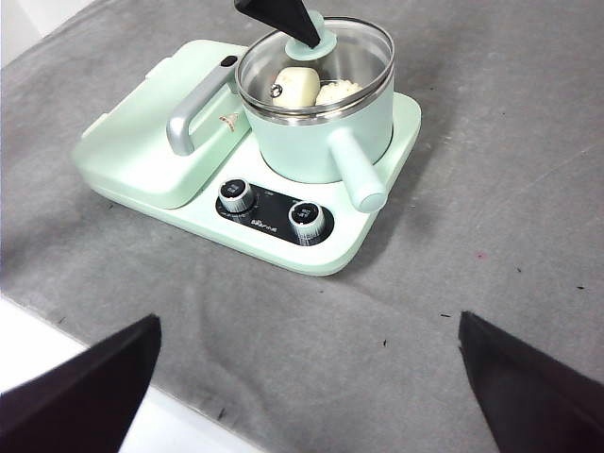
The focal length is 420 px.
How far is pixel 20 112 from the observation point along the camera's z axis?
28.34 inches

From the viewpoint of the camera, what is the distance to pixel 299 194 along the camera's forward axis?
0.441 metres

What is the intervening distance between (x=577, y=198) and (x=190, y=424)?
0.444 m

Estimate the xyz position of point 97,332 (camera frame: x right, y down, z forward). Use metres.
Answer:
(-0.220, 0.112, 0.445)

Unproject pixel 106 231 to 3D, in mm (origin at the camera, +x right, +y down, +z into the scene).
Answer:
(-251, 8, 528)

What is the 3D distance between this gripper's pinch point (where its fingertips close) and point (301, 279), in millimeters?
323

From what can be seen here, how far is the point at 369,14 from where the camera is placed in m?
0.738

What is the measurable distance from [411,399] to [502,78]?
44.8cm

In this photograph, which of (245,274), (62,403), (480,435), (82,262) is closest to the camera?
(62,403)

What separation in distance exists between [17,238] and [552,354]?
614 millimetres

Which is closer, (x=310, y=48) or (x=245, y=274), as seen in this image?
(x=310, y=48)

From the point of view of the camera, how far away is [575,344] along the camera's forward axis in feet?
1.200

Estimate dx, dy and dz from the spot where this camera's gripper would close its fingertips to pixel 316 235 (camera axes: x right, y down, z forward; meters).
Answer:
(0.006, -0.020, 0.281)

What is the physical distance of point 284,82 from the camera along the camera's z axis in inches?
16.41

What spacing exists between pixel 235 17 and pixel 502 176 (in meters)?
0.586

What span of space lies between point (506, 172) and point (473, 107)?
11.9 cm

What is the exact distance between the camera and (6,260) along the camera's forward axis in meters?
0.525

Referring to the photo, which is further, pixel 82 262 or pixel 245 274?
pixel 82 262

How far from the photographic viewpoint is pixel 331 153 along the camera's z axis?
0.397 m

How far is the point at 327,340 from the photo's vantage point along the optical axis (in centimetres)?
40.2

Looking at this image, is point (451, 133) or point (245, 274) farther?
point (451, 133)

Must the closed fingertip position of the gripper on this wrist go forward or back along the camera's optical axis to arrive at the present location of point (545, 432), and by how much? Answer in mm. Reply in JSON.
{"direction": "back", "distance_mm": 39}

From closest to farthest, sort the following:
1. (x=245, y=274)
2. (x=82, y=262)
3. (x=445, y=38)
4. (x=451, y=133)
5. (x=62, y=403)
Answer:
(x=62, y=403) → (x=245, y=274) → (x=82, y=262) → (x=451, y=133) → (x=445, y=38)

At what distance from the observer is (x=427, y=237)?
0.452m

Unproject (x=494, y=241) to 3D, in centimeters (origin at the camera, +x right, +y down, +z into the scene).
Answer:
(18.9, 1.6, 43.7)

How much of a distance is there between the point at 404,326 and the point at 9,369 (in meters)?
0.400

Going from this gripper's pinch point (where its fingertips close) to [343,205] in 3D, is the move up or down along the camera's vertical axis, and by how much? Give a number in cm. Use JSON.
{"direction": "up", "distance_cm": 5.0}
